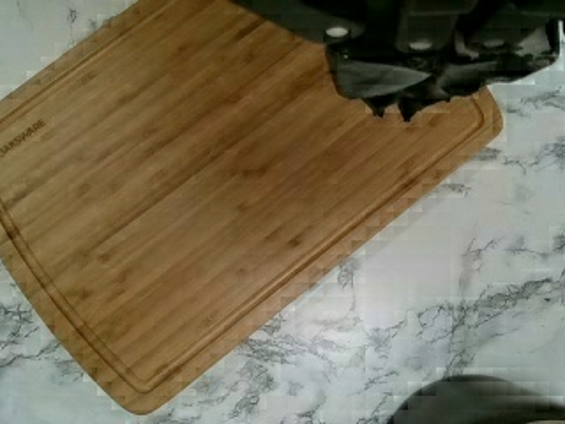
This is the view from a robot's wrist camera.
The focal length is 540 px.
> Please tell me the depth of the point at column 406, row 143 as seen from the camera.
Approximately 46.2 cm.
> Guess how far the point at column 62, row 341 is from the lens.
45.5 cm, roughly.
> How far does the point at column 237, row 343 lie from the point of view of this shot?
Looks like 45.1 cm.
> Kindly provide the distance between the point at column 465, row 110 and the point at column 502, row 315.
~17.6 cm
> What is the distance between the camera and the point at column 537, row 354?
44.7 cm, roughly.
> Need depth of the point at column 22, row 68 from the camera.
About 49.9 cm.
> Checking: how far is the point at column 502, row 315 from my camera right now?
The camera is 45.2 cm from the point at column 502, row 315.
